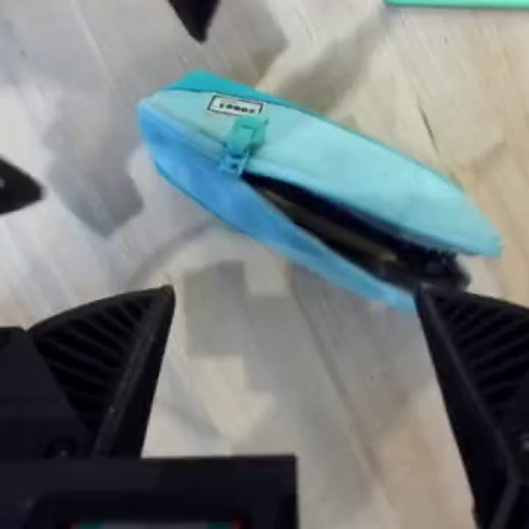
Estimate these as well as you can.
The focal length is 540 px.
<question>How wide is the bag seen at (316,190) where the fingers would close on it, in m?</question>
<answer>0.084 metres</answer>
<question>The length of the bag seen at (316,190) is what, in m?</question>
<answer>0.223 metres</answer>
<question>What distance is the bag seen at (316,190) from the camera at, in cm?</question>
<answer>28.8 centimetres</answer>
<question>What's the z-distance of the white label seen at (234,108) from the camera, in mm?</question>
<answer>320 millimetres</answer>
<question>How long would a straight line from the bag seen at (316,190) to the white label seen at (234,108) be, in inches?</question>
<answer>3.1 inches</answer>
